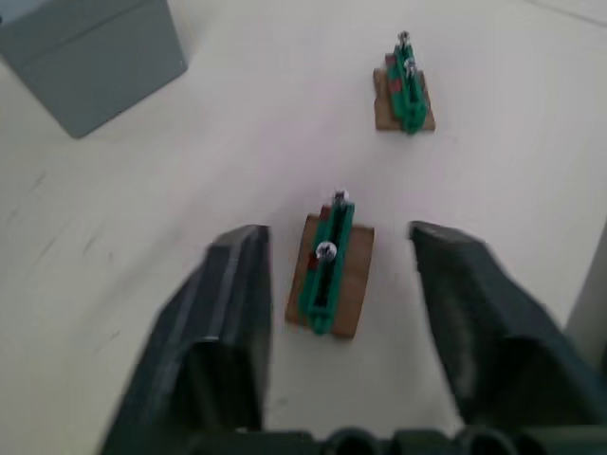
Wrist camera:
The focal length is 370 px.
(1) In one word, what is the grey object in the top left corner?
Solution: Box
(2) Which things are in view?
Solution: Two green holders on brown bases, a grey box, a pale surface and dark gripper fingers.
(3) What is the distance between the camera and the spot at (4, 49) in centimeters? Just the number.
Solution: 12.9
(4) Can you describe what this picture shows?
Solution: A dark two-fingered gripper hovers over a pale surface holding two green holders on brown bases, with a grey box at the upper left.
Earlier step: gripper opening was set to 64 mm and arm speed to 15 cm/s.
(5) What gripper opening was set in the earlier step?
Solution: 64 mm
